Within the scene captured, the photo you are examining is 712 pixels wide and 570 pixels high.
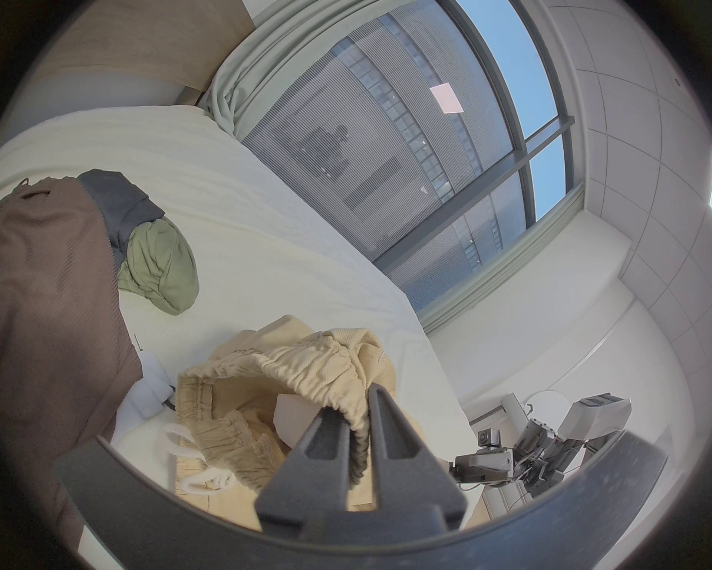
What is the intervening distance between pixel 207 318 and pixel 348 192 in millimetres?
1186

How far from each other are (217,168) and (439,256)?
5.351ft

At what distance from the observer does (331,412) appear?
6.2 centimetres

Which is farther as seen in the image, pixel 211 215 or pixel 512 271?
pixel 512 271

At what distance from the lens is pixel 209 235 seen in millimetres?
297

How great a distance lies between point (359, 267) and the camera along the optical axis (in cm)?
102.0

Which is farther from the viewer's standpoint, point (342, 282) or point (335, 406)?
point (342, 282)

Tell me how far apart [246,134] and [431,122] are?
3.602ft

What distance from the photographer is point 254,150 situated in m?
0.88

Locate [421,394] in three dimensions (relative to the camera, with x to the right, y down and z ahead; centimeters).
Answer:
(23.6, 38.6, 60.7)

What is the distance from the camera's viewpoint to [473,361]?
5.855 ft

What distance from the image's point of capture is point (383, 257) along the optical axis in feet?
5.07

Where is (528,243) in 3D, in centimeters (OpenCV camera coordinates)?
(172.8, -42.7, 149.2)

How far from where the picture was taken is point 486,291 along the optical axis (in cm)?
178.9

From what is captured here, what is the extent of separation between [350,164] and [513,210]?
5.136ft

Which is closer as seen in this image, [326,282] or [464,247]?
[326,282]

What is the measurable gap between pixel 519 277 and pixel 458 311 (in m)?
0.83

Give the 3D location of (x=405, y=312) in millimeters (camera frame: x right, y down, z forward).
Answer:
(327, 172, 1228)

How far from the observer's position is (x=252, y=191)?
1.772 ft

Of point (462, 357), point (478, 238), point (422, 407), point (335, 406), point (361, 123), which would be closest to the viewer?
point (335, 406)

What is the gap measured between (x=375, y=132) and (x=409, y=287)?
1.27 meters

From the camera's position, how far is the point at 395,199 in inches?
50.70

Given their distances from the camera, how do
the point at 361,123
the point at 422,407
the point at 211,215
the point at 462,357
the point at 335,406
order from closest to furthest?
the point at 335,406 < the point at 211,215 < the point at 422,407 < the point at 361,123 < the point at 462,357
